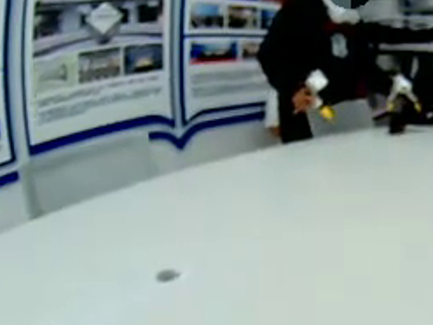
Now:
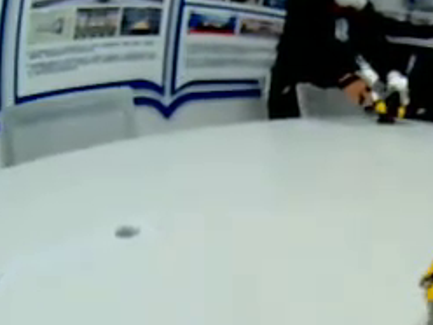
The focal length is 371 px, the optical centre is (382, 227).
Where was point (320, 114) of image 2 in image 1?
[332, 132]
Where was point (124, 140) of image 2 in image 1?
[148, 180]
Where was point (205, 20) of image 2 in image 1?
[206, 49]
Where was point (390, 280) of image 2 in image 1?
[417, 295]
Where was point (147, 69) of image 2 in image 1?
[156, 104]
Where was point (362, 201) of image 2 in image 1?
[383, 220]
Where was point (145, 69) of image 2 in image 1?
[154, 104]
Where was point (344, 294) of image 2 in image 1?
[377, 313]
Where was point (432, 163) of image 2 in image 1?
out of view
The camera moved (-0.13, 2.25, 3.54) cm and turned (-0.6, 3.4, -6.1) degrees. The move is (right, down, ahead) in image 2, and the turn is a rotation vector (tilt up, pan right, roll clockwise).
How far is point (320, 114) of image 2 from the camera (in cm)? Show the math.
Same point in image 1: (332, 132)
Lens distortion: too large to triangulate
Depth ≈ 157.9 cm
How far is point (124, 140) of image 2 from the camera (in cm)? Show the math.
Same point in image 1: (148, 180)
Lens distortion: too large to triangulate
Depth ≈ 85.2 cm
